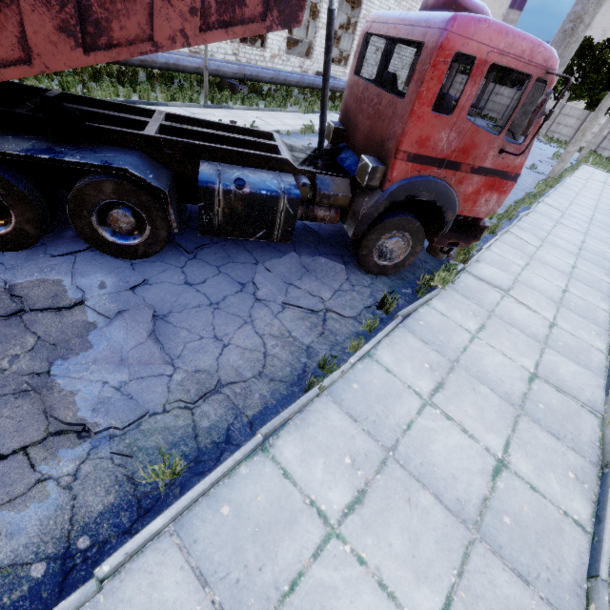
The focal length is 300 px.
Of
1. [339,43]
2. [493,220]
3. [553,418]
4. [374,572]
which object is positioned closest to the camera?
[374,572]

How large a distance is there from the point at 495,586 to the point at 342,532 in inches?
55.5

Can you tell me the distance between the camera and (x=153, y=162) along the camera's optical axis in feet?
14.3

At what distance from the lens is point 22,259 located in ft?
14.0

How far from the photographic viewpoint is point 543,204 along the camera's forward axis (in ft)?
43.5

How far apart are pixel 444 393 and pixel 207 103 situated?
14.5 meters

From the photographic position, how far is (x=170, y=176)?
14.5ft

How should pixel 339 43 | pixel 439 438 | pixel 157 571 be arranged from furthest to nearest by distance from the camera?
pixel 339 43 > pixel 439 438 > pixel 157 571

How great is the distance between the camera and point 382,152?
464cm

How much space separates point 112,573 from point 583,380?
6584 millimetres

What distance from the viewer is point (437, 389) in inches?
166

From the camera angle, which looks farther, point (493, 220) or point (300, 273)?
point (493, 220)

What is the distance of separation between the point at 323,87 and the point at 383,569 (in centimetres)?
605

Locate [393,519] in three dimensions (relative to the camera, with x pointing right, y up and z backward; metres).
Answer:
(0.84, -2.04, -2.90)

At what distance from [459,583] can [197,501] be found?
2.38 meters

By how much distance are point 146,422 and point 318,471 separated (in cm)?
180

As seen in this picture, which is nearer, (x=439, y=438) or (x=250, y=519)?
(x=250, y=519)

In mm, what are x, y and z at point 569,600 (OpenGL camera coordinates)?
(2366, -2648, -2729)

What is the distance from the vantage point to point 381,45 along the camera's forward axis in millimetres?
26859

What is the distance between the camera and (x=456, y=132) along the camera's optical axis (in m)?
4.22

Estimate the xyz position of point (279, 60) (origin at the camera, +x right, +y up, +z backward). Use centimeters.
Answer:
(-173, 1672, -2086)

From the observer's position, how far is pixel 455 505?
3.12 meters

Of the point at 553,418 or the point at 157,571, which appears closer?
the point at 157,571
